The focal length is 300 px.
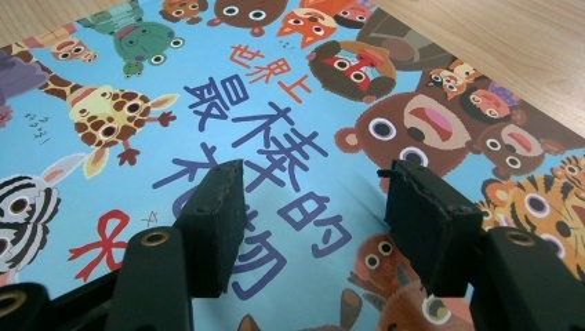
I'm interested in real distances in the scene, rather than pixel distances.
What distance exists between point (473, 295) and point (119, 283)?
72 millimetres

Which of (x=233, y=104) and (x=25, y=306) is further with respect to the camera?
(x=233, y=104)

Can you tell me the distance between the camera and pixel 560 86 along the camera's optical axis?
170 mm

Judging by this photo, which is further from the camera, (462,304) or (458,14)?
(458,14)

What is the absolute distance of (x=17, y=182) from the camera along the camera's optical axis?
0.12 metres

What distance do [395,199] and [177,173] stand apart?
81mm

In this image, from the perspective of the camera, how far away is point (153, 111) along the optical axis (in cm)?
13.3

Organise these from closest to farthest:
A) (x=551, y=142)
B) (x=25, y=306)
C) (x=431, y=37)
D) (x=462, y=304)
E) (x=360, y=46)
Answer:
(x=25, y=306)
(x=462, y=304)
(x=551, y=142)
(x=360, y=46)
(x=431, y=37)

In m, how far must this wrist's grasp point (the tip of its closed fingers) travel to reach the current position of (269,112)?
0.04

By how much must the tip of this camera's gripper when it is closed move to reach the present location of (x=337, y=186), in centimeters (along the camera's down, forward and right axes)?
(0.2, 0.2, 0.9)

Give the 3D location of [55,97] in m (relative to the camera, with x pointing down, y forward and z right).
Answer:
(-0.032, 0.138, -0.109)

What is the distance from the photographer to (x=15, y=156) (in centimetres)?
12.2

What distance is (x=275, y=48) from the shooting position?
0.508ft

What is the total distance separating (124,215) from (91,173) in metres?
0.03

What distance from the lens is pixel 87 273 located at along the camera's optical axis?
0.323 ft

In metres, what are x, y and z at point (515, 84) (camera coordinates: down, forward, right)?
(-0.046, 0.171, 0.129)

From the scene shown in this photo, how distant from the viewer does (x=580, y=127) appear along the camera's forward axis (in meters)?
0.16

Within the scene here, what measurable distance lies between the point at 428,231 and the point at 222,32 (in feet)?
0.47

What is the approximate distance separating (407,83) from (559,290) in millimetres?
111

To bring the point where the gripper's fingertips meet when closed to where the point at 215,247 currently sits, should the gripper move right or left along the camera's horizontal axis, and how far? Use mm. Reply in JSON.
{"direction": "left", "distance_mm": 26}

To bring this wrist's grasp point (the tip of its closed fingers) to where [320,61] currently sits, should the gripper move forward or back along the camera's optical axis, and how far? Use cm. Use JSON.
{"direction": "forward", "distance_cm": 3.8}

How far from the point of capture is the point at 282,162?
0.12 meters

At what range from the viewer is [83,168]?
119 millimetres

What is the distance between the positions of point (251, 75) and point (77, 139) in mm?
81

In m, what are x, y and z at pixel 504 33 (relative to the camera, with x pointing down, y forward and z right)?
(-0.086, 0.194, 0.139)

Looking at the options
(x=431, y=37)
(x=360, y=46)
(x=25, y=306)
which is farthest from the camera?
(x=431, y=37)

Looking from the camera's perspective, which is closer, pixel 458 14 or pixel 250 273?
pixel 250 273
